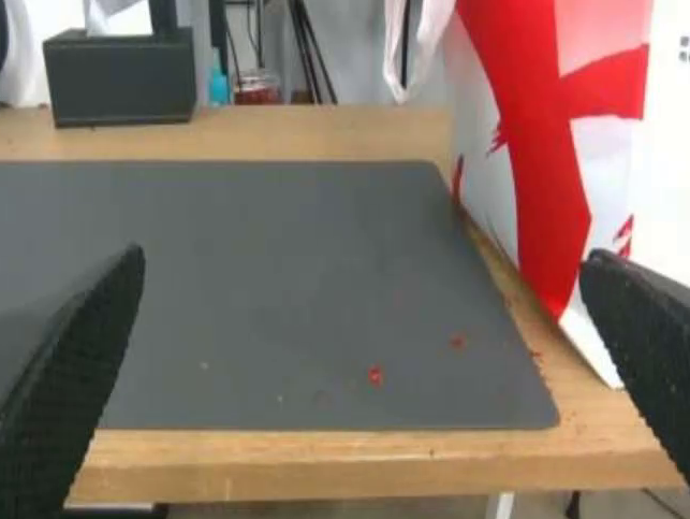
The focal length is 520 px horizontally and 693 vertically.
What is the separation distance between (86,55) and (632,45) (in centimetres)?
70.7

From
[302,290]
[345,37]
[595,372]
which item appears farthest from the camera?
[345,37]

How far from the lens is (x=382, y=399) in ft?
1.03

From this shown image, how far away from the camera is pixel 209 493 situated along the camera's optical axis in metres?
0.28

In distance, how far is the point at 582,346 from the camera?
34.2 cm

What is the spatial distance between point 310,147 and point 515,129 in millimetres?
403

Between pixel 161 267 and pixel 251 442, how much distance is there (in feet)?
0.64

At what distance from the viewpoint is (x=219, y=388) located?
0.32 meters

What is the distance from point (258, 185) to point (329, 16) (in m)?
2.67

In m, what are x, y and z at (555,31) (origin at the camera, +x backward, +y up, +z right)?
(-0.306, 0.099, 0.122)

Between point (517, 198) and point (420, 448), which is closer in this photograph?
point (420, 448)

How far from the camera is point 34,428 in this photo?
7.6cm

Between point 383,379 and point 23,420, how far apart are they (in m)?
0.27

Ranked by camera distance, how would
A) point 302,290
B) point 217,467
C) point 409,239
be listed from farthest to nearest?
point 409,239 > point 302,290 > point 217,467

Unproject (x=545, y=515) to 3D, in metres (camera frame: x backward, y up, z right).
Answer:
(-1.353, -0.494, 0.517)

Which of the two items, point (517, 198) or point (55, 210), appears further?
point (55, 210)

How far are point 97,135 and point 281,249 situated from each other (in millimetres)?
426

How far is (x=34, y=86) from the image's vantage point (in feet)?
2.80

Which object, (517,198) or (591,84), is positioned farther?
(517,198)

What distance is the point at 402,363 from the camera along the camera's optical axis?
1.121 ft

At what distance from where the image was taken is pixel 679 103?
0.29 metres

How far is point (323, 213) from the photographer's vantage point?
537mm

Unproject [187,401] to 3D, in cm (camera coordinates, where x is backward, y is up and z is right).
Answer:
(-30.8, -6.4, -9.5)
